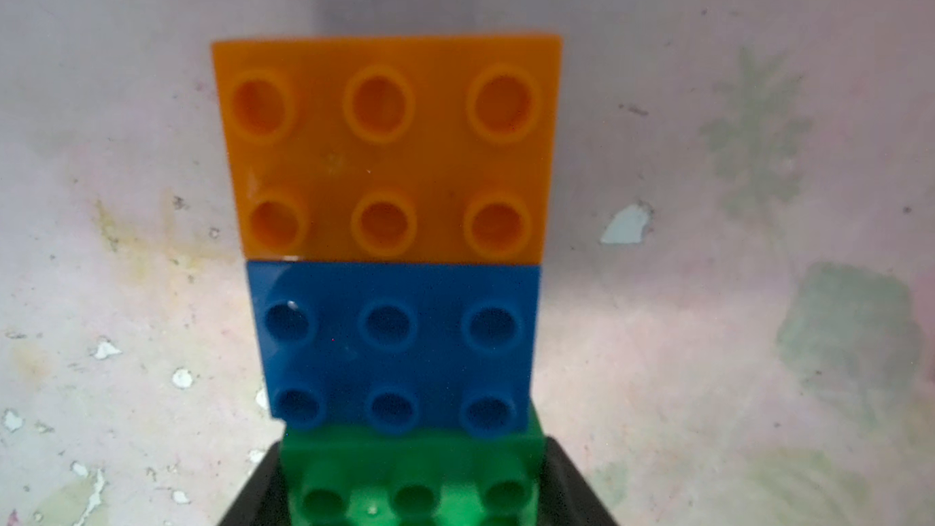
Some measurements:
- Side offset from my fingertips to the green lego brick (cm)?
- right by 0.4 cm
